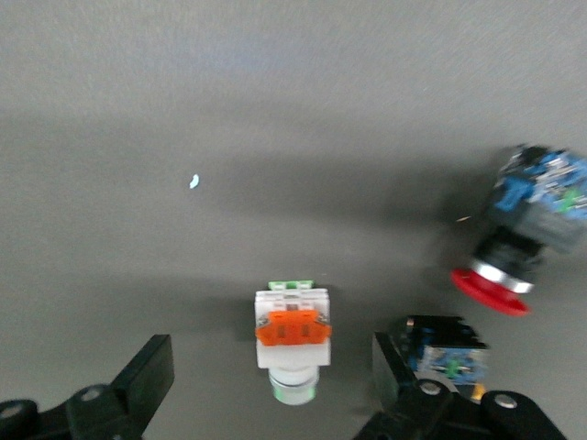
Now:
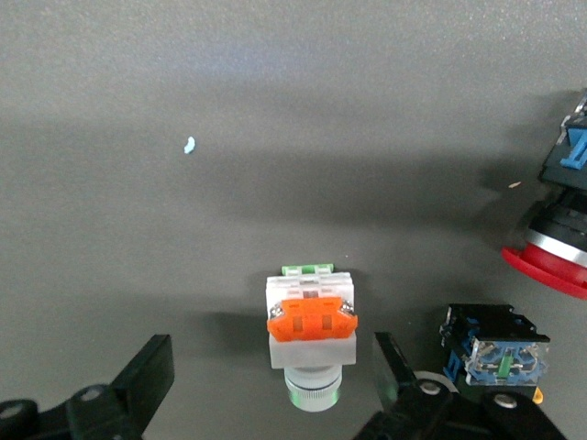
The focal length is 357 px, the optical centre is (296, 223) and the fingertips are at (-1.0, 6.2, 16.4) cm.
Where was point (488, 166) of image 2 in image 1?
[443, 199]
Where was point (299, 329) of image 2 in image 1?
[282, 336]
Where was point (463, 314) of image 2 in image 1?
[420, 325]
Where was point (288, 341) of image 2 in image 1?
[273, 345]
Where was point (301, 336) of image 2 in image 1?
[283, 342]
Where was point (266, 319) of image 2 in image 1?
[255, 326]
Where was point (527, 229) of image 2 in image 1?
[470, 256]
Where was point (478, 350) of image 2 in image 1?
[431, 355]
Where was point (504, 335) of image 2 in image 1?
[453, 342]
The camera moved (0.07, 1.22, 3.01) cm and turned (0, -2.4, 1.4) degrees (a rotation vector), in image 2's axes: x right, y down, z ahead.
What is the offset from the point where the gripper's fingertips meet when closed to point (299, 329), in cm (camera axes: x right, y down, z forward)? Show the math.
Same point in image 1: (282, 336)
Lens distortion: small
Without the rotation = (282, 336) rotated by (0, 2.4, -1.4) degrees = (300, 336)
Shift in y = 336 - 329 = 7 px, too small to triangulate
Estimated depth ≈ 14.6 cm
Right of the camera = (x - centre x) · depth / focal length = (299 - 296) · 14.6 / 357 = 0.1 cm
Down from the camera = (y - centre y) · depth / focal length = (329 - 223) · 14.6 / 357 = 4.3 cm
From the fingertips = (right, down, depth) - fingertips = (0.1, 4.3, 14.6) - (-1.0, 6.2, 16.4) = (1.1, -1.9, -1.8) cm
Between the fingers? no
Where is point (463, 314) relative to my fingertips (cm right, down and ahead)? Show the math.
Same point in image 1: (420, 325)
Lens distortion: small
Without the rotation = (420, 325) rotated by (0, 2.4, -1.4) degrees = (440, 323)
Shift in x = 440 - 463 = -23 px
Pixels from centre = 440 - 296 = 144 px
Depth = (focal length · move right - pixels from centre · move ahead) / shift = (357 · 0.07 - 144 · 3.01) / (-23) = (24.99 - 433.44) / (-23) = -408.45 / (-23) = 17.8 cm
Right of the camera = (x - centre x) · depth / focal length = (463 - 296) · 17.8 / 357 = 8.3 cm
Down from the camera = (y - centre y) · depth / focal length = (314 - 223) · 17.8 / 357 = 4.5 cm
From the fingertips = (right, down, depth) - fingertips = (8.3, 4.5, 17.8) - (-1.0, 6.2, 16.4) = (9.3, -1.7, 1.4) cm
Between the fingers? no
